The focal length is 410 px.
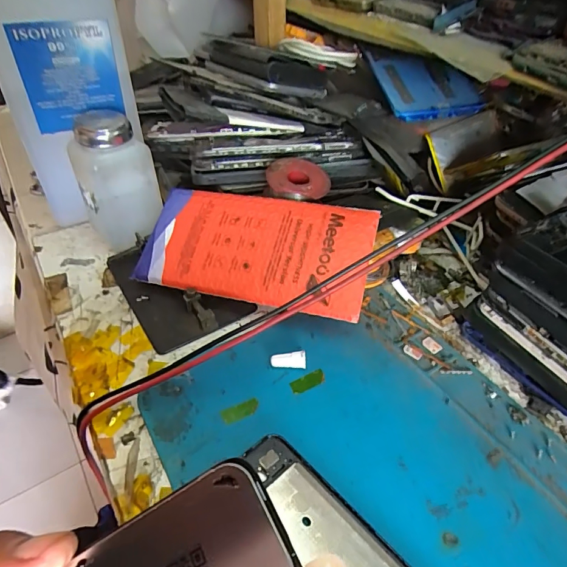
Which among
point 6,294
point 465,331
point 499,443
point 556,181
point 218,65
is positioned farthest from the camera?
point 6,294

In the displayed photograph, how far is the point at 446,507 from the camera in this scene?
0.674ft

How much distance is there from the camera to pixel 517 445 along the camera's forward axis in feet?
0.76

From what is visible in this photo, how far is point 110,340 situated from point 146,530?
12.6 cm

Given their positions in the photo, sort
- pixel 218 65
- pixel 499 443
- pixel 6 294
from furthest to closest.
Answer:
pixel 6 294 > pixel 218 65 > pixel 499 443

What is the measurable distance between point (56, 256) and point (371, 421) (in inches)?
11.58

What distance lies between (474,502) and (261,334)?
156 millimetres

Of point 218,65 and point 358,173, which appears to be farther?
point 218,65

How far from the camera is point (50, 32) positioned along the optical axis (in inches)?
11.85

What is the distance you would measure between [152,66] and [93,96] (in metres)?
0.19

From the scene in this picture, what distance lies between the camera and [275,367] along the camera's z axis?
265 millimetres

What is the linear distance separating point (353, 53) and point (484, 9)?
10.5 centimetres

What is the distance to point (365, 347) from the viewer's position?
0.918ft

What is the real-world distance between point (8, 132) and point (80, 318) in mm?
477

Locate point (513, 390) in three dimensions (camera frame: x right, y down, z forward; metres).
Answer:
(0.146, 0.069, 0.260)

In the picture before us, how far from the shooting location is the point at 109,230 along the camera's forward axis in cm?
36.7

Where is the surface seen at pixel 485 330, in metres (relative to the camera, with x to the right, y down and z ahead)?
(0.140, 0.033, 0.286)

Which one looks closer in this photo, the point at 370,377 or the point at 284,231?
the point at 370,377

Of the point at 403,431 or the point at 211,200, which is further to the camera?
the point at 211,200

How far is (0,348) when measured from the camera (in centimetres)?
142.4

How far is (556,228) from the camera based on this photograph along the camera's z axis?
0.844 feet

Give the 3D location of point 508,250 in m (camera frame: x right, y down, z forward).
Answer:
(0.132, -0.019, 0.243)

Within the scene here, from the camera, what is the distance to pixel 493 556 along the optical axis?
0.19 meters
